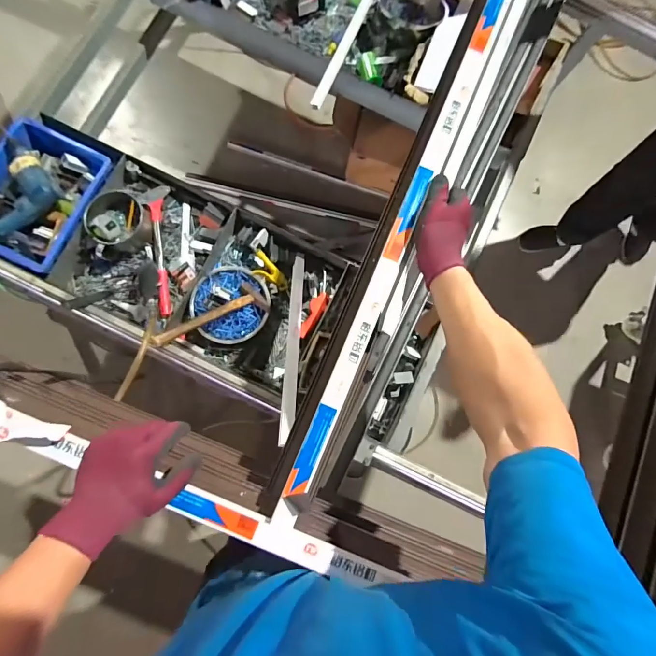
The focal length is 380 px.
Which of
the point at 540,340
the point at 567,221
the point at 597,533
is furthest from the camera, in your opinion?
the point at 540,340

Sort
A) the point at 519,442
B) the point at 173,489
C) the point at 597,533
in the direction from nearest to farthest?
the point at 597,533 < the point at 519,442 < the point at 173,489

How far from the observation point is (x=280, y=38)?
3.759ft

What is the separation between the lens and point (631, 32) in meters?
1.081

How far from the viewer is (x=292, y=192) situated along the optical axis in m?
1.663

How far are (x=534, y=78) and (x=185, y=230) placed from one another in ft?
3.596

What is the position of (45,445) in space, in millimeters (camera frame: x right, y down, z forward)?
(-352, 146, 471)

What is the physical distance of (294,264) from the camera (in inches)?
41.15

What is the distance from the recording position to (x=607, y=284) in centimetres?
168.3

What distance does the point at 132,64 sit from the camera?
1.272 m

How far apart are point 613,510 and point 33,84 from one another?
2.483 metres

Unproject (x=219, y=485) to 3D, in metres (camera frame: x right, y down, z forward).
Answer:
(-0.153, 0.222, 0.533)

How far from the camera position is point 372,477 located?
1.463 meters

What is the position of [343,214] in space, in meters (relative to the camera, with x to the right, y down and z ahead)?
(0.067, -0.487, 1.622)

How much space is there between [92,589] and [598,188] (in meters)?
2.281

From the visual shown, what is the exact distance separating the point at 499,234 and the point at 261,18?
122.7cm

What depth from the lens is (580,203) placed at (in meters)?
1.442

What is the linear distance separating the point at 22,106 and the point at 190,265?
1.358 metres

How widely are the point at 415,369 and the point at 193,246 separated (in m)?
0.694

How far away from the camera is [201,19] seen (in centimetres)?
115.0

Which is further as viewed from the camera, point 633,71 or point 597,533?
point 633,71

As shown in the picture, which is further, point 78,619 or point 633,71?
point 633,71

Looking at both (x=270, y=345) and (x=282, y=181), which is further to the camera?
(x=282, y=181)
